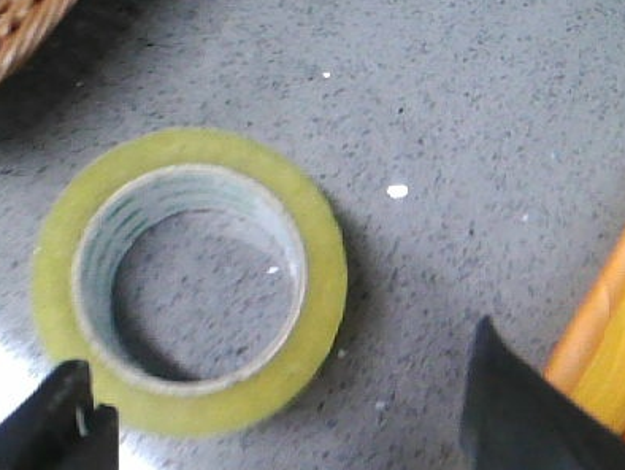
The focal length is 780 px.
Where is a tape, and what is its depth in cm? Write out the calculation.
Pixel: (164, 175)
Edge pixels: (81, 171), (304, 386)
Apparent span = √((304 - 81)² + (386 - 171)²) = 310 px
True span ≈ 11.0 cm
Distance = focal length · true span / apparent span = 780 · 11.0 / 310 = 27.7 cm
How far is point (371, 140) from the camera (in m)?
0.34
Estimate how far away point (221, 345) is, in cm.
31.2
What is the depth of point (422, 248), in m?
0.32
